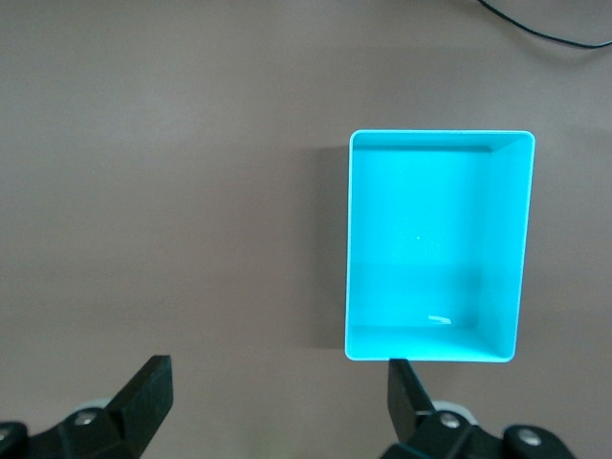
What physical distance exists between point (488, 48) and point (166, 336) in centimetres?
69.3

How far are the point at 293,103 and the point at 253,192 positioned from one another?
0.15m

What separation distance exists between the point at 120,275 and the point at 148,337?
116mm

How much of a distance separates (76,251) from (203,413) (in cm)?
35.2

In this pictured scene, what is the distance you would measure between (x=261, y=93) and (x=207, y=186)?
17.0 centimetres

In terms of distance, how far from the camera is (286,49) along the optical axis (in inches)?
22.17

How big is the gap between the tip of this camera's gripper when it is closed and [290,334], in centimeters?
47.5

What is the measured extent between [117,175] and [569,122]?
2.359ft

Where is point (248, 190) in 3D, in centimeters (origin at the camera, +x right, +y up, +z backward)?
(-9.7, 6.4, -59.4)

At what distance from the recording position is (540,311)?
1.999 feet

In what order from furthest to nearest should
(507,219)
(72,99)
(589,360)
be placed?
(589,360) > (72,99) > (507,219)

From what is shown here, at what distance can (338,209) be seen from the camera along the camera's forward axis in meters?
0.59

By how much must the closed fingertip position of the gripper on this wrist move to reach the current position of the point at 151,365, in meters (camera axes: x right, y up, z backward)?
(-0.048, 0.009, 0.027)

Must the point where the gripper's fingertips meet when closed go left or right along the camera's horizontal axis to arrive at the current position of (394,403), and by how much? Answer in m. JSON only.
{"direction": "right", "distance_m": 0.043}

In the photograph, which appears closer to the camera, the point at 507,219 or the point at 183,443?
the point at 507,219

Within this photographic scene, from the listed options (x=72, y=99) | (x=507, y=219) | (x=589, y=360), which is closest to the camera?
(x=507, y=219)

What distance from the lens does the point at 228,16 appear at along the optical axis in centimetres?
55.8

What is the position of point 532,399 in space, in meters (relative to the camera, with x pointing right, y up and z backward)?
(0.385, -0.290, -0.631)

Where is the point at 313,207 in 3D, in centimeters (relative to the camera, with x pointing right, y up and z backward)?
(0.8, 3.7, -59.5)

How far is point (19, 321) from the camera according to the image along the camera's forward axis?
632 millimetres

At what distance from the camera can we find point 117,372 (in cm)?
64.1

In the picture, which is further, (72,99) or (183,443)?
(183,443)

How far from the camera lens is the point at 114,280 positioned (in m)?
0.62

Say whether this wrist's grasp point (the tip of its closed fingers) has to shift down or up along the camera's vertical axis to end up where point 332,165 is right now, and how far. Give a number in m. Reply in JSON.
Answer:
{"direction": "up", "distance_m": 0.163}

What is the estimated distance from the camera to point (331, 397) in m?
0.64

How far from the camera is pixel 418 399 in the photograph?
11.6cm

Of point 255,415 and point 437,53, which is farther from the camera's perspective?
point 255,415
